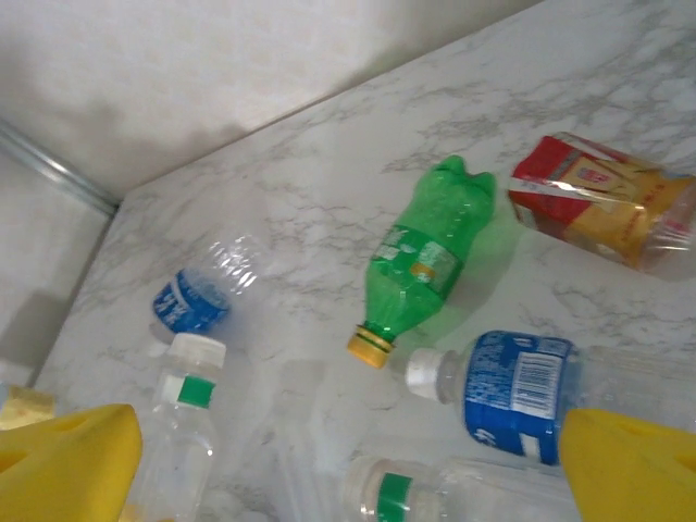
[request] Which direction in the camera image, left or right, would you advise sending the gripper so it ends up farther from the green bottle at pixel <414, 269>?
[reply] left
[request] Counting pixel columns from the left edge, does the white-capped bottle at pixel <513, 385> come after the middle column?
[reply] yes
[request] Trimming the image from the top edge downward, which of the white-capped bottle at pixel <513, 385> or the green bottle at pixel <414, 269> stays visible longer?
[reply] the white-capped bottle
